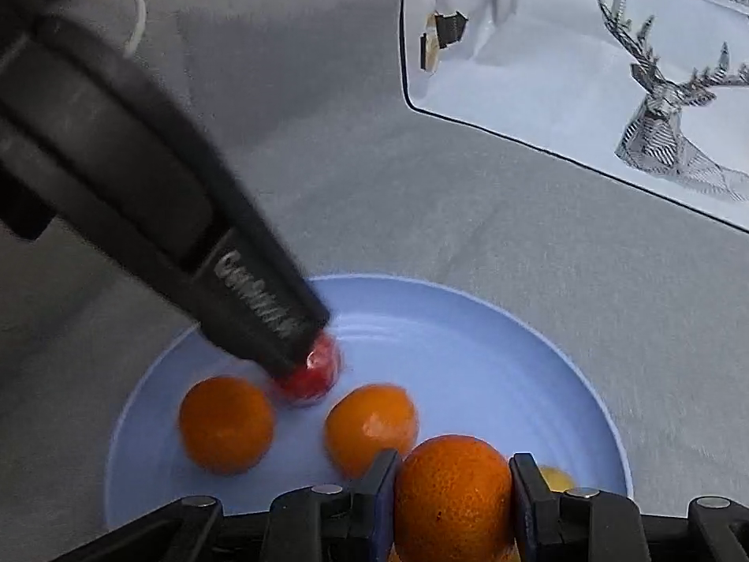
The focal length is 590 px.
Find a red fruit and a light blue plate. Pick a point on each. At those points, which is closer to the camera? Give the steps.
Red fruit: pixel (314, 383), depth ≈ 23.5 cm
Light blue plate: pixel (477, 372), depth ≈ 26.3 cm
Compare the depths: 23.5 < 26.3
Closer to the camera: red fruit
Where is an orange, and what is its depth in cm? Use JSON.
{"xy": [451, 507], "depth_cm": 11.6}
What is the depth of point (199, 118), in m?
0.284
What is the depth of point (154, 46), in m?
0.233
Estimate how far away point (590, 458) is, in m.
0.230
